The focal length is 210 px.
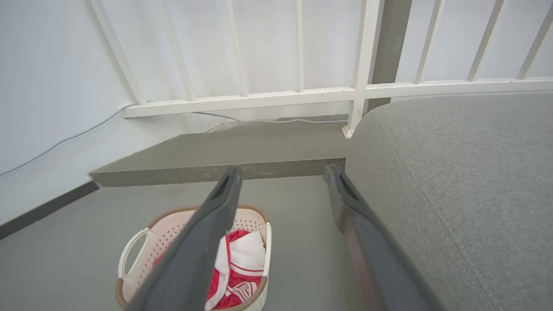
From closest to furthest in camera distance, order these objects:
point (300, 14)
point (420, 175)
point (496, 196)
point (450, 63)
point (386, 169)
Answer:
1. point (496, 196)
2. point (420, 175)
3. point (386, 169)
4. point (300, 14)
5. point (450, 63)

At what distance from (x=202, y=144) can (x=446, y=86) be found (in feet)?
3.084

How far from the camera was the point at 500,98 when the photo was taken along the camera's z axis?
389mm

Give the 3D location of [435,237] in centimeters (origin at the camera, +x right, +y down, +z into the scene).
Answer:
(17.8, 9.4, 23.1)

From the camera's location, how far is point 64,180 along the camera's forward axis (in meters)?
0.733

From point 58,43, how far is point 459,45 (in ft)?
4.263

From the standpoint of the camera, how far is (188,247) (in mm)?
65

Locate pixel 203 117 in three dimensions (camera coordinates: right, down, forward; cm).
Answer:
(-34.8, -17.2, 100.8)

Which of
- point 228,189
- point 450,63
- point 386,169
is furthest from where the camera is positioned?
point 450,63

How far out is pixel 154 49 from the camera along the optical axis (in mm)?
772

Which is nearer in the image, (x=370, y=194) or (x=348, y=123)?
(x=370, y=194)

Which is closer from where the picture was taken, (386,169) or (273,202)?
(386,169)

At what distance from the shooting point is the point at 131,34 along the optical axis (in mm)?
704

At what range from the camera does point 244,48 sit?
2.928ft

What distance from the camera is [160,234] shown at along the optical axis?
493mm

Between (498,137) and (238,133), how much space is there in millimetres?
812

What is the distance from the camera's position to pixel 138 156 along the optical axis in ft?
2.796

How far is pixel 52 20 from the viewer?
1.841 ft

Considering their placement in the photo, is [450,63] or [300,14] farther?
[450,63]

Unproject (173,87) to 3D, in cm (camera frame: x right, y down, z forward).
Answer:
(-42.9, -27.4, 87.3)

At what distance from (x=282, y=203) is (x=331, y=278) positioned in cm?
25.9

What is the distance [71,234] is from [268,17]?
1.037m

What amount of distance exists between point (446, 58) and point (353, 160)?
622mm
